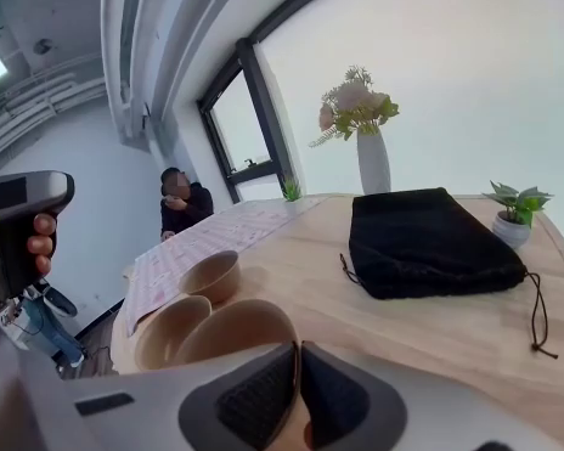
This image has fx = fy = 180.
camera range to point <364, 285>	0.202 m
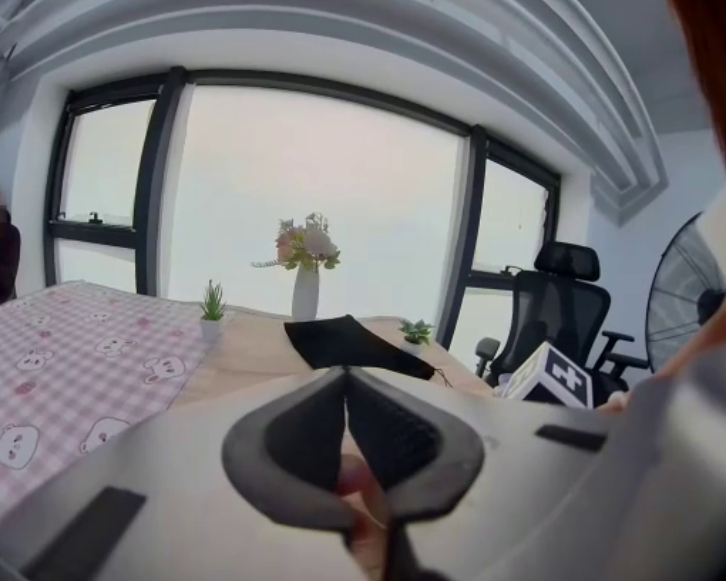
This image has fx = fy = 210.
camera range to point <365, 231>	1.073 m
